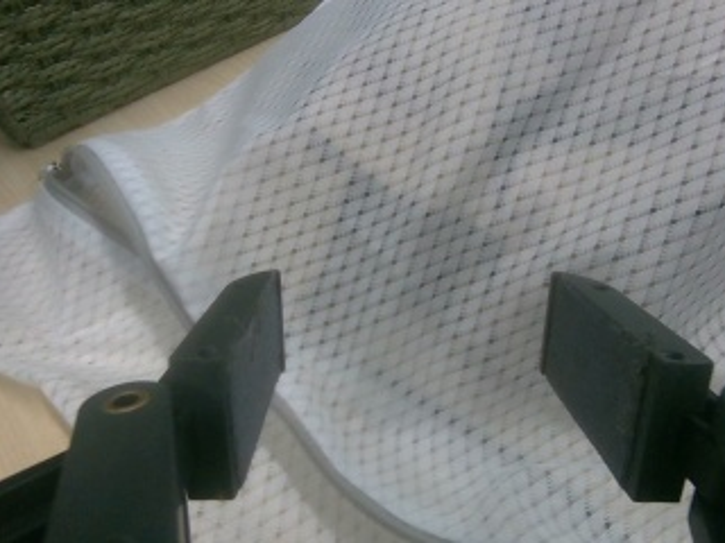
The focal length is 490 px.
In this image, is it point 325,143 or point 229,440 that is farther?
point 325,143

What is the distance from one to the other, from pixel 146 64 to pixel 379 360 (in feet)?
0.782

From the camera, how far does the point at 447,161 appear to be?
0.500 feet

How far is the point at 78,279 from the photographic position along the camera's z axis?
0.217 metres

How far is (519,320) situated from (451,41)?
0.086 m

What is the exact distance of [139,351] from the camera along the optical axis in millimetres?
203

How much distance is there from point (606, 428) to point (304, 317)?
0.373 feet

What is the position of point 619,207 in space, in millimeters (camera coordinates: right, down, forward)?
(67, -17, 126)

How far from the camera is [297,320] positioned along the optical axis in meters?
0.177

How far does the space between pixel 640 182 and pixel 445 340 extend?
2.95 inches

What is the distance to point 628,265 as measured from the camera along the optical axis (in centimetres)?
12.8

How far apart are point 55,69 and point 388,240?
21.9 centimetres

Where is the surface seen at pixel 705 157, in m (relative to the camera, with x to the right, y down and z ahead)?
(0.090, -0.030, 0.127)

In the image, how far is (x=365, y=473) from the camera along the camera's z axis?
6.48 inches

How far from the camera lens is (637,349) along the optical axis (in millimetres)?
73

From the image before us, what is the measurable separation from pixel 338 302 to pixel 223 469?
4.05 inches

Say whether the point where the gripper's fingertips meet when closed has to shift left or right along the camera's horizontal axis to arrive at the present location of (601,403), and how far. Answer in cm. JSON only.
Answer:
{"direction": "right", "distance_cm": 3.0}

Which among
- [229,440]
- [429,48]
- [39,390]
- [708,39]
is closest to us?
[229,440]

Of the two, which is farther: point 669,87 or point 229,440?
point 669,87

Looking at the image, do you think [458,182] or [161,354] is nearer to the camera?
[458,182]

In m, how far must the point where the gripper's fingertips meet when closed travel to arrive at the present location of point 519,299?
0.053

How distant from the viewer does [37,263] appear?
0.743ft

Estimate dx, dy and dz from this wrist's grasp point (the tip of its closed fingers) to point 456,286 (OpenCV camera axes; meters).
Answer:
(0.020, -0.002, 0.048)

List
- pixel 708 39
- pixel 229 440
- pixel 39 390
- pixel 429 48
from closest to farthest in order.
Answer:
1. pixel 229 440
2. pixel 708 39
3. pixel 429 48
4. pixel 39 390

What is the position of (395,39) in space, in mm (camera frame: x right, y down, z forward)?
(10, -72, 153)

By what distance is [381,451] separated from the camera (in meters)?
0.169

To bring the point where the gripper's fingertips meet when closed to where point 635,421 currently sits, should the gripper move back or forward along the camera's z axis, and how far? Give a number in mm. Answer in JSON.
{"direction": "back", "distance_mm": 39}
